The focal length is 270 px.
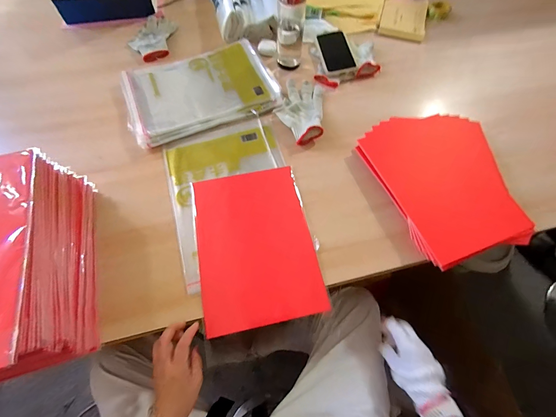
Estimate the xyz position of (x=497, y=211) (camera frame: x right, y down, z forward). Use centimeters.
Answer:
(42.1, 0.5, 51.5)

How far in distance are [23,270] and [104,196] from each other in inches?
9.17

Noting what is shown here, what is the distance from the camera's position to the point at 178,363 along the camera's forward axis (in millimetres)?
394

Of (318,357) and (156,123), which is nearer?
(318,357)

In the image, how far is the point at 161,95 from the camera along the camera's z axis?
0.65 metres

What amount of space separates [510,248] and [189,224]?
1227 millimetres

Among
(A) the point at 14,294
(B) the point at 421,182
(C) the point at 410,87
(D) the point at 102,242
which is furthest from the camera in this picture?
(C) the point at 410,87

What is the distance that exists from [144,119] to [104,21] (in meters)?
0.47

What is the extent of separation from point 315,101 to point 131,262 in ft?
1.76

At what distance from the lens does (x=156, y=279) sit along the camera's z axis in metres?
0.48

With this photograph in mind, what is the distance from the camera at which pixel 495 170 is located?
552mm

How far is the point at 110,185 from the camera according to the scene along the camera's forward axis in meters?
0.55

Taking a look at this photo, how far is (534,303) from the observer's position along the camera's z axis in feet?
4.15

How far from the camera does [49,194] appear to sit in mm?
425

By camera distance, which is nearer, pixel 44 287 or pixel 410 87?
pixel 44 287

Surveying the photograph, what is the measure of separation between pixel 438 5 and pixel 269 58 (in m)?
0.56

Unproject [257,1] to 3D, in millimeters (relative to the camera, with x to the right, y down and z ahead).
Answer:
(-59, -595, 772)

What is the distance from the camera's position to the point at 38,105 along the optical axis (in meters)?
0.65

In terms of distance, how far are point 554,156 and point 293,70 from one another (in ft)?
2.15

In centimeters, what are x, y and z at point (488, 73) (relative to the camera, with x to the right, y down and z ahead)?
(57.0, -36.6, 72.8)

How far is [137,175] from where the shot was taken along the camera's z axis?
22.38 inches

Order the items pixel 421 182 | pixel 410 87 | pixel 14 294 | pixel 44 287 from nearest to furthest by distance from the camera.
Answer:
1. pixel 14 294
2. pixel 44 287
3. pixel 421 182
4. pixel 410 87

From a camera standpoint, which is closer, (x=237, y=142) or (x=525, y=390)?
(x=237, y=142)
